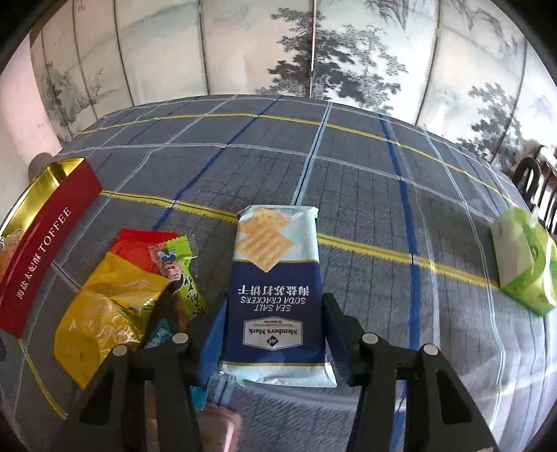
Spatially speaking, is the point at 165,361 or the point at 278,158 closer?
the point at 165,361

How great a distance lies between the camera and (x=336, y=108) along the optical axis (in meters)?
0.340

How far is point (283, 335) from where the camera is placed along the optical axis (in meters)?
0.098

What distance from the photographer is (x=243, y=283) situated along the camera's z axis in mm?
116

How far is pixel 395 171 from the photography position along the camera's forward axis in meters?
0.215

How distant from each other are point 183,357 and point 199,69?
1112 millimetres

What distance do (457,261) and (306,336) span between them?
15.9 cm

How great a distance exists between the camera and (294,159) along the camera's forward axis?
8.62 inches

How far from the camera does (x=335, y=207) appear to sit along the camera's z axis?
0.175m

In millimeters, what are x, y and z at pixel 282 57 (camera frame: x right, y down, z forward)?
(30, -719, 613)

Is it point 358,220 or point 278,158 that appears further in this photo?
point 278,158

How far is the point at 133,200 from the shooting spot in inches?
7.29

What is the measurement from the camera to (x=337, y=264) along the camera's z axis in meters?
0.142

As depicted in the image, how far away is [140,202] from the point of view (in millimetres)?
182

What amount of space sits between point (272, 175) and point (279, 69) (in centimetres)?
77.8

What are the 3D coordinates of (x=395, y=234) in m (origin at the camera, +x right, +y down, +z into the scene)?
(0.101, -0.005, 0.158)

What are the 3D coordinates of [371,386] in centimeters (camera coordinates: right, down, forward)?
(3.1, 4.6, 5.1)

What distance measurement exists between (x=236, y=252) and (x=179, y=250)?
38 mm

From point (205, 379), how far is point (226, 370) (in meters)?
0.027

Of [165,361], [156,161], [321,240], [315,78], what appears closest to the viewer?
[165,361]

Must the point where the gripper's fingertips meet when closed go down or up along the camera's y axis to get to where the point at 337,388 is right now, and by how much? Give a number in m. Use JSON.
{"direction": "down", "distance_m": 0.046}

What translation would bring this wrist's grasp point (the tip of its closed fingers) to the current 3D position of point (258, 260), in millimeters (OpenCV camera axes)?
(-11, -24, -4)

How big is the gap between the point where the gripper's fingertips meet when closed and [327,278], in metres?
0.036

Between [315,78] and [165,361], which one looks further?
[315,78]

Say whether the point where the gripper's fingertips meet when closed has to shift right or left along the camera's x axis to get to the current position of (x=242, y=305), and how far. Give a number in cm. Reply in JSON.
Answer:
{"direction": "left", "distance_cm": 1.8}

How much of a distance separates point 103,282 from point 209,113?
340 mm

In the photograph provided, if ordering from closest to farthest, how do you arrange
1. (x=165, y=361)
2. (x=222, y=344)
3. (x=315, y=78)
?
(x=165, y=361)
(x=222, y=344)
(x=315, y=78)
